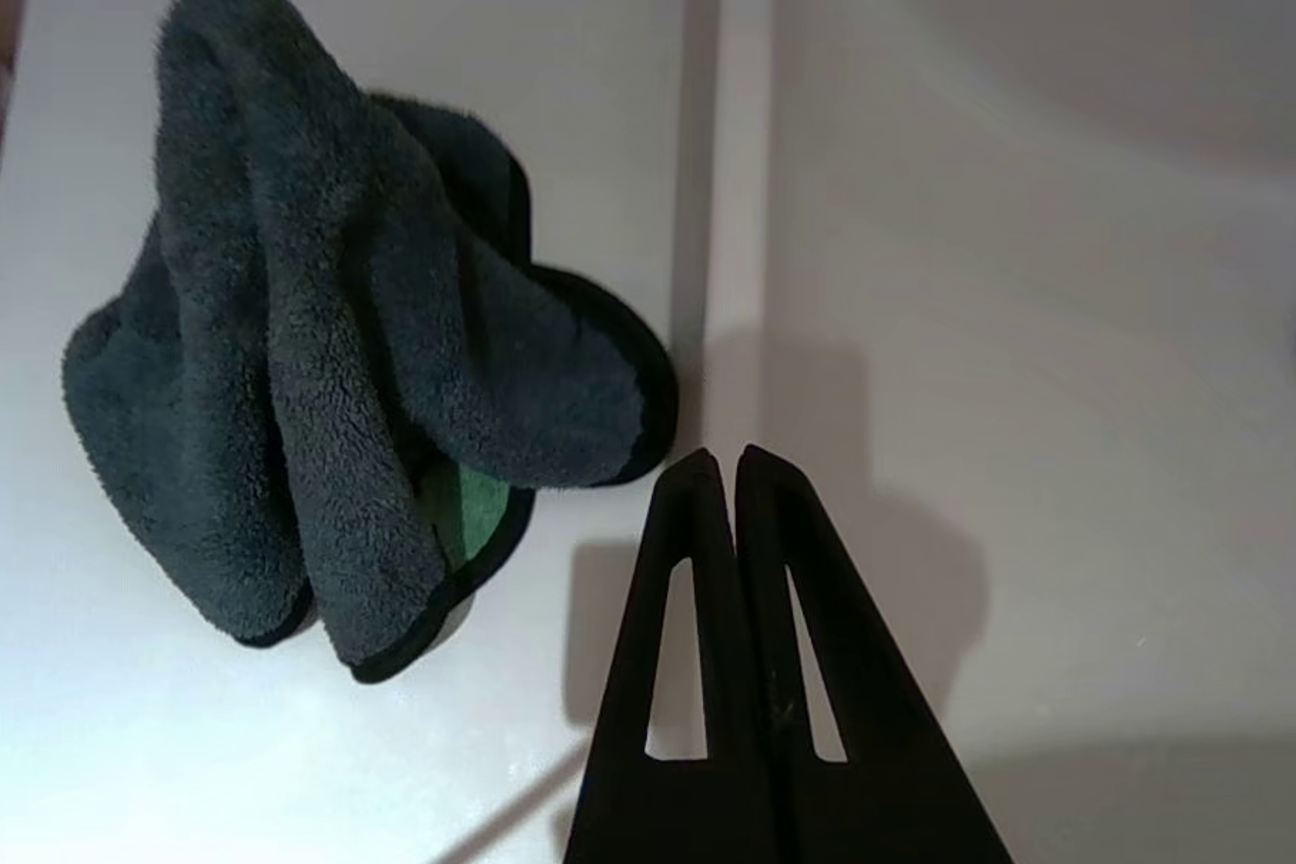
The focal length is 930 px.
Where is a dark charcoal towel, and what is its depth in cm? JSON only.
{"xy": [342, 375], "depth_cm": 19.8}
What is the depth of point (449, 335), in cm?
22.7
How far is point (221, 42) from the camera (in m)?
0.184
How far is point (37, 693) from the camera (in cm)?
26.6
